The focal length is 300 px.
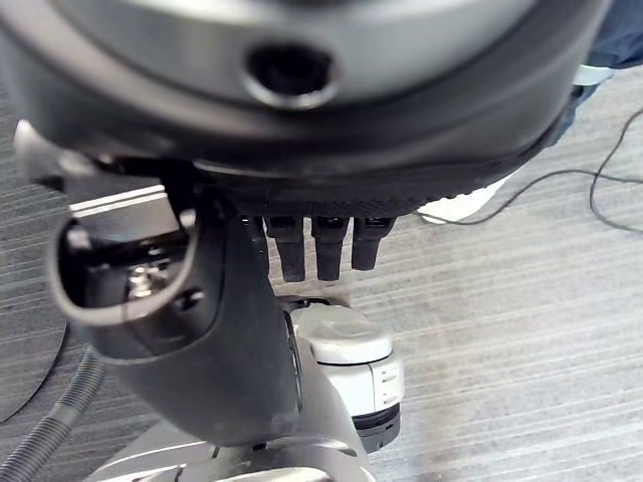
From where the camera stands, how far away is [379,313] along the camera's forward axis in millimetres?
623

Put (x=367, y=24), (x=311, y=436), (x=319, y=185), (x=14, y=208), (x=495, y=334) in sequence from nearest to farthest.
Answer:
(x=367, y=24) < (x=319, y=185) < (x=311, y=436) < (x=495, y=334) < (x=14, y=208)

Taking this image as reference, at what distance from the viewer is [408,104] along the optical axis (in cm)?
5.4

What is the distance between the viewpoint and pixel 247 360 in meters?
0.076

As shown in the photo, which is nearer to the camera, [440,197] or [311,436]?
[440,197]

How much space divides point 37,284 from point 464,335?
97.6 cm

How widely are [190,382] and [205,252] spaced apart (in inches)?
1.14

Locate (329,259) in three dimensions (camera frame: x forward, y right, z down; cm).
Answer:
(15.6, 0.4, 0.4)

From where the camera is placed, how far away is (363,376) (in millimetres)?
276

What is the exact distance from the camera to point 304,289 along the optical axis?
0.644 metres

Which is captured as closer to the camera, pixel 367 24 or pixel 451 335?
pixel 367 24

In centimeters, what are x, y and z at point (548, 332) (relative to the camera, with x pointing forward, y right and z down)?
(58.4, 43.6, 15.6)

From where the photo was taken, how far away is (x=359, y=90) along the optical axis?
0.165 ft

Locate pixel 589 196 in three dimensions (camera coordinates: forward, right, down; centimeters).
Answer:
(59.9, 52.9, -10.9)

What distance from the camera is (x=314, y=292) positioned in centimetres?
64.2

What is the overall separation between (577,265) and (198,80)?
751 millimetres

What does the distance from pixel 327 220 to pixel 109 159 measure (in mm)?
79

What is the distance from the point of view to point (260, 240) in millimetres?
139

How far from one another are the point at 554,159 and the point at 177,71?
2.517 feet

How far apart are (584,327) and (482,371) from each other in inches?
8.12

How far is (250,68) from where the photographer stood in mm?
46

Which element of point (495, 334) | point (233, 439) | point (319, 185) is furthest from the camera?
point (495, 334)

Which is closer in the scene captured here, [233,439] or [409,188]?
[409,188]
